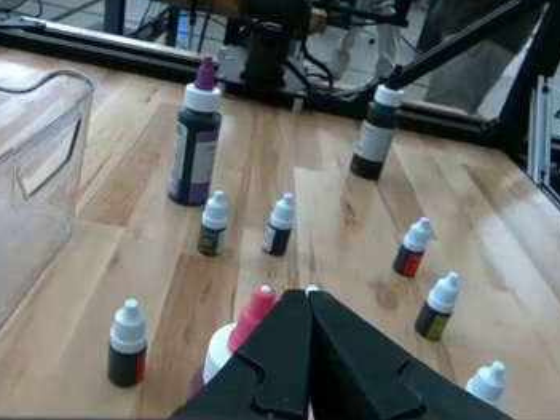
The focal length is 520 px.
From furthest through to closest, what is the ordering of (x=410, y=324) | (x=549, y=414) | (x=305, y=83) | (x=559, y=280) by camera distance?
(x=305, y=83) > (x=559, y=280) > (x=410, y=324) > (x=549, y=414)

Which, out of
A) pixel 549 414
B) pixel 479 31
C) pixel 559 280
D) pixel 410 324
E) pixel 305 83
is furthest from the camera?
pixel 305 83

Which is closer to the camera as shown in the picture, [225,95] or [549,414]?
[549,414]

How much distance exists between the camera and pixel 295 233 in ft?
1.401

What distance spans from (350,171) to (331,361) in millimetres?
496

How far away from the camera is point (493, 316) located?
0.383 metres

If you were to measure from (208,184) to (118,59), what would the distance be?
14.38 inches

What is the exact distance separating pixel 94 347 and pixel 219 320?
0.075 meters

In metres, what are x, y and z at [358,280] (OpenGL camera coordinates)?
(0.058, -0.053, -0.387)

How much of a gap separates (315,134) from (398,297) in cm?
31.5

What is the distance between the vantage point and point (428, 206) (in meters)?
0.528

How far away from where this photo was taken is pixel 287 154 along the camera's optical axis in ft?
1.888

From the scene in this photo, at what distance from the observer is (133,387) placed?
25.7cm

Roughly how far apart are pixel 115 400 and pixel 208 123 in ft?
0.723

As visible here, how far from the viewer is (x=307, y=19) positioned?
673mm

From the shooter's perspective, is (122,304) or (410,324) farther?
(410,324)

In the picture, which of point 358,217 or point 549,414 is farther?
point 358,217

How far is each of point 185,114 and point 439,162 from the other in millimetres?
374

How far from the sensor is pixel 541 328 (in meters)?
0.383

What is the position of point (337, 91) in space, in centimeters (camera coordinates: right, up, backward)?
(8.1, 16.6, -74.0)

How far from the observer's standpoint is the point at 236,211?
43.8 centimetres

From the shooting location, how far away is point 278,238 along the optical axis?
387 millimetres

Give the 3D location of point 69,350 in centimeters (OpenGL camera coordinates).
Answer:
(-11.2, -7.5, -26.9)
